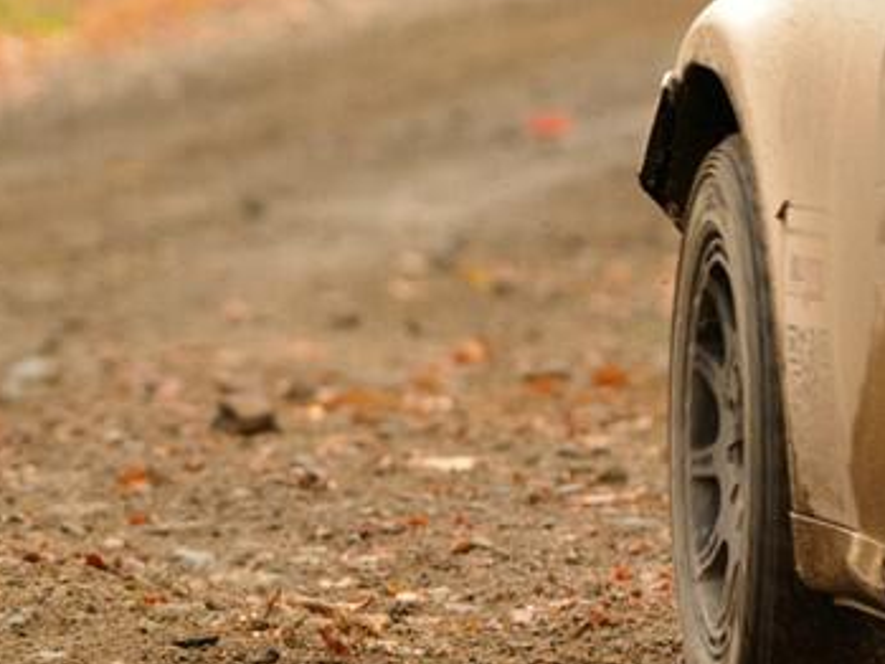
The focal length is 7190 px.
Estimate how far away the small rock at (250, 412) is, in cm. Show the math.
Opposite edges: (214, 409), (280, 426)
Real size ≈ 20.9 cm
Size in pixels = √((280 − 214)² + (426 − 409)²) = 68 px
Distance from the camera = focal length × real size ÷ size in pixels = 7190 × 20.9 ÷ 68 = 2209.9 cm
